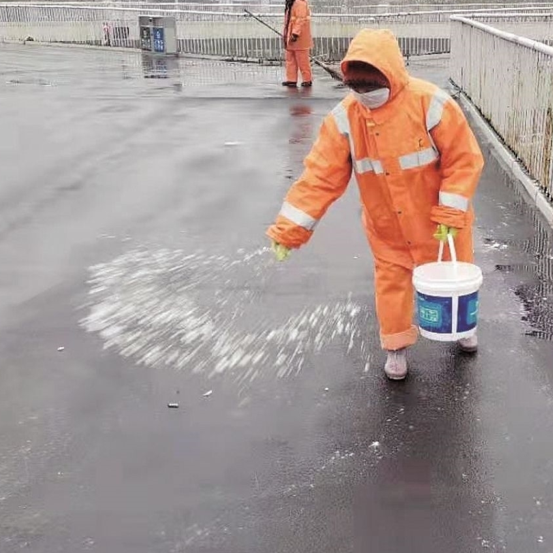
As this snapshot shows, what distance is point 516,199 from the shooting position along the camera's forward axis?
685 cm

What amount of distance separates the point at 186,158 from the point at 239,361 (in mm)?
5213

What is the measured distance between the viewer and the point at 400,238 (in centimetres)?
368

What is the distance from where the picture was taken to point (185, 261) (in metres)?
5.53

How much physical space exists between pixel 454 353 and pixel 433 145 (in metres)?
1.12

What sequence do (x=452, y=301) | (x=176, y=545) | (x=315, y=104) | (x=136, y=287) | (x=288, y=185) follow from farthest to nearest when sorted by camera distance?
1. (x=315, y=104)
2. (x=288, y=185)
3. (x=136, y=287)
4. (x=452, y=301)
5. (x=176, y=545)

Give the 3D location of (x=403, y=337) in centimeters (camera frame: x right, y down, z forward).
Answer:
(60, 29, 373)

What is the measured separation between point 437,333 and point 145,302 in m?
1.98

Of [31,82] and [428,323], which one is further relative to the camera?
[31,82]

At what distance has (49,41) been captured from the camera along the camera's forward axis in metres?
27.0

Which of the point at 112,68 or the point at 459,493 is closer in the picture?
the point at 459,493

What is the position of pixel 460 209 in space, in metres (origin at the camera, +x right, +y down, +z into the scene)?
(0.79, -0.29, 3.40)

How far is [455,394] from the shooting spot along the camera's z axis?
3576 millimetres

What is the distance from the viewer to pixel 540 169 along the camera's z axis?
6.74 m

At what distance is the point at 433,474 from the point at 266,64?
17707 millimetres

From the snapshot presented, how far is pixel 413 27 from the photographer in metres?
22.3

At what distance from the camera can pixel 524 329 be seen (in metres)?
4.21

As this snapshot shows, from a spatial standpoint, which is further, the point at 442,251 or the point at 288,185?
the point at 288,185

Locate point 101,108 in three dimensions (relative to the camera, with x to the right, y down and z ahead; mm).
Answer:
(-2660, -2569, 12481)

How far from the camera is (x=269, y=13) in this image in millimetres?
22989

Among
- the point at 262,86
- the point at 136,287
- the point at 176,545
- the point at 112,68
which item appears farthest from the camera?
the point at 112,68

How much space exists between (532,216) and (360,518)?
422 cm

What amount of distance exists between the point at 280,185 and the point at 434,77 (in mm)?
9666
